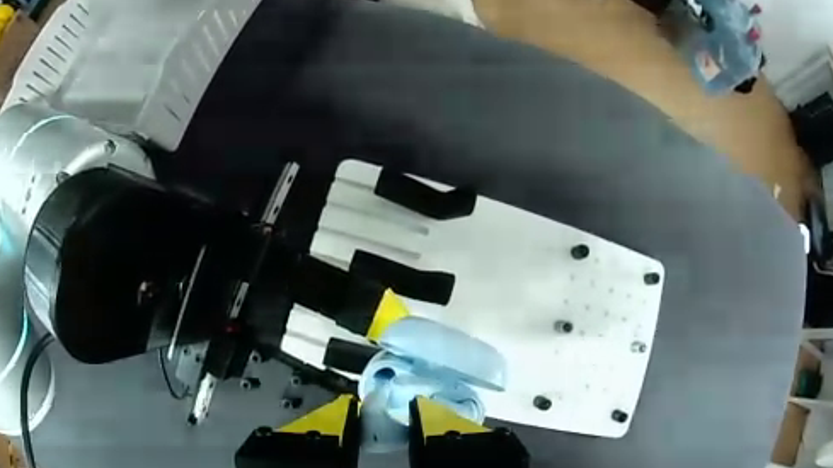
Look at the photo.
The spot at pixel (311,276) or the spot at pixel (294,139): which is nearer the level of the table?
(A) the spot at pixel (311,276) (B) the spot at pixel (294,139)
(B)

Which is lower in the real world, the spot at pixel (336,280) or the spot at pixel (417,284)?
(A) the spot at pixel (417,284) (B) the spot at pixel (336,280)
(A)

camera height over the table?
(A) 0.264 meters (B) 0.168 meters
(A)

